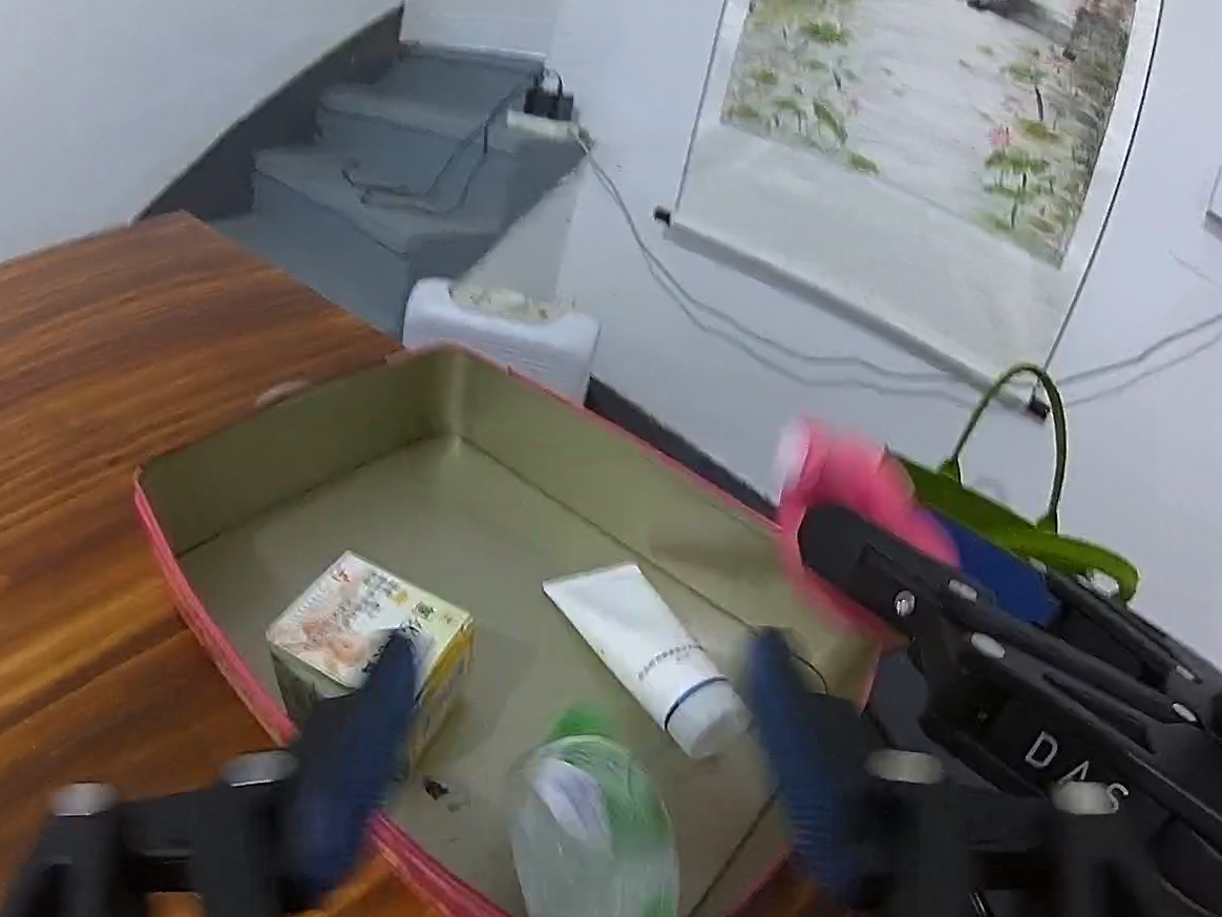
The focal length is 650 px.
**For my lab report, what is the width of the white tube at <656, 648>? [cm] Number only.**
3.3

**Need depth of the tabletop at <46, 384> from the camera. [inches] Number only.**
12.5

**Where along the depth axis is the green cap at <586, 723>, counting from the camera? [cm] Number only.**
21.5

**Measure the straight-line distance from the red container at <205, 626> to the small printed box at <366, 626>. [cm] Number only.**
5.0

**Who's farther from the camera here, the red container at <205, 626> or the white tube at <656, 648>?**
white tube

